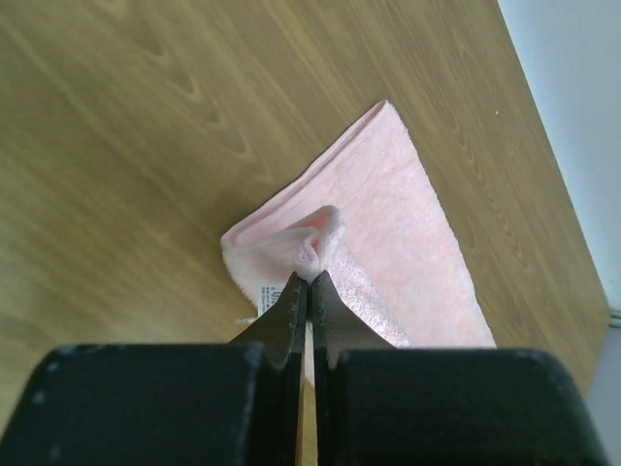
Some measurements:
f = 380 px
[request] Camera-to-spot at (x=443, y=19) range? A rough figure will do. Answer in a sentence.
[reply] It's roughly 40 cm from the lens.
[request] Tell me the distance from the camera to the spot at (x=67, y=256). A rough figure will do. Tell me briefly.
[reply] Roughly 21 cm from the viewpoint.
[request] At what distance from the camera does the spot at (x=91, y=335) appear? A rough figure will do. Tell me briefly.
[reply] 21 cm, roughly.
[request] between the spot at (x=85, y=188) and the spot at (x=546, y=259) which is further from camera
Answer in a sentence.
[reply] The spot at (x=546, y=259) is the more distant one.
